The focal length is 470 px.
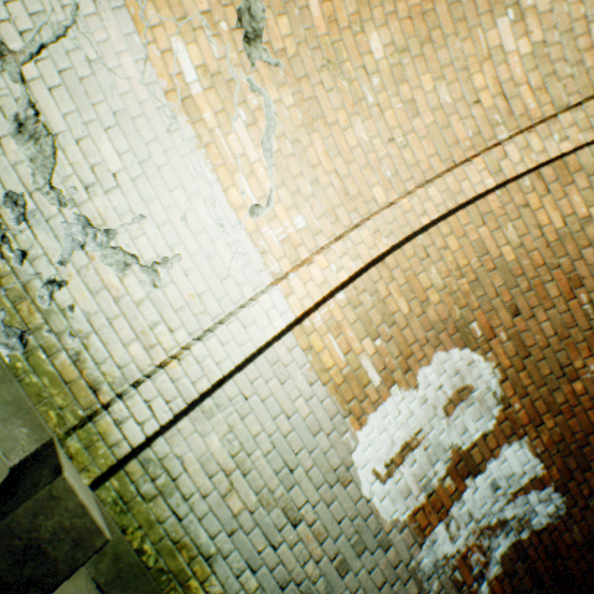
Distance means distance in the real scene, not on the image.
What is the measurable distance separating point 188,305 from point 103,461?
101 cm

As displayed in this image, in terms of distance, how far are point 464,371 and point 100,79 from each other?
143 inches

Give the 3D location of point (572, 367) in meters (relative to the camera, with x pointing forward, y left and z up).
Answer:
(4.29, -2.45, -0.59)

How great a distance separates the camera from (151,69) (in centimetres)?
286

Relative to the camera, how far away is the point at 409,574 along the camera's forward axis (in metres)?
4.01

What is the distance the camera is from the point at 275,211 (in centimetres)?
349

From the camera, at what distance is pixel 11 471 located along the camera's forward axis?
8.27ft

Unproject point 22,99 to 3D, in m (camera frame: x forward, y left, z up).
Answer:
(2.49, 1.54, 1.11)

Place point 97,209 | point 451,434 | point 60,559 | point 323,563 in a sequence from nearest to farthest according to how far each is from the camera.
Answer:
point 60,559 → point 97,209 → point 323,563 → point 451,434

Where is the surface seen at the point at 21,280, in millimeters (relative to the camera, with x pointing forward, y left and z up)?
(2662, 1552, 109)

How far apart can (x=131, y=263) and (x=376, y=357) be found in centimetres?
206

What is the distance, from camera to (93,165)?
2785 mm

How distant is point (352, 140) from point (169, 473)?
8.93 ft

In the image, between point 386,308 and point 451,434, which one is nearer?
point 386,308

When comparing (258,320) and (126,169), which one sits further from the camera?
(258,320)

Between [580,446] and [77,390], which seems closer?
[77,390]

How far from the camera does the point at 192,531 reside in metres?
3.19

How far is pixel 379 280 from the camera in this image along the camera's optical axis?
392 cm

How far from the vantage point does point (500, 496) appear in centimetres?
445

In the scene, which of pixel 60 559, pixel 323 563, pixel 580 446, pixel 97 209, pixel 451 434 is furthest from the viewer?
pixel 580 446

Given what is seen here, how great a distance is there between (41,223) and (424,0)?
3.12 metres

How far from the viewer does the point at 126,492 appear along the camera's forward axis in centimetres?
300

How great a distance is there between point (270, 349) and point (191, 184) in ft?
4.30
